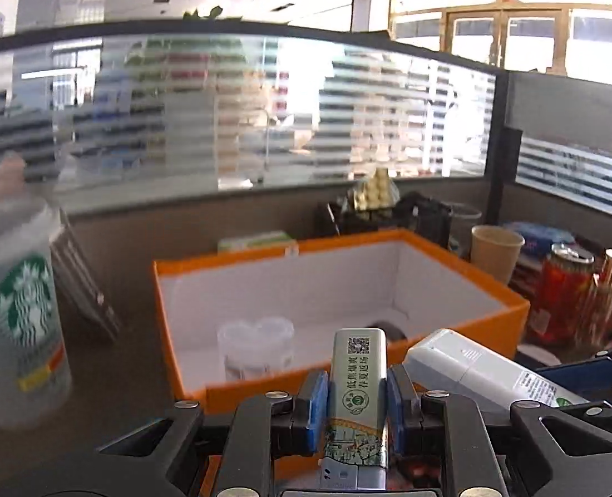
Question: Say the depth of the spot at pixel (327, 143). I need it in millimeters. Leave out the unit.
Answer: 576

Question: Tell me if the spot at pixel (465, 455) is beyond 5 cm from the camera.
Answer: Yes

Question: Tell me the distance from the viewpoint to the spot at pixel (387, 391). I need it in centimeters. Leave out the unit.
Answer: 11.7

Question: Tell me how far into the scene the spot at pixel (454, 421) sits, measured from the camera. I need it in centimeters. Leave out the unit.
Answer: 7.9

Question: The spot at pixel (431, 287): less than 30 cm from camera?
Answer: No

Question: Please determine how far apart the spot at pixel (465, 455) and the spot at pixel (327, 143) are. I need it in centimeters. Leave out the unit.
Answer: 54.3

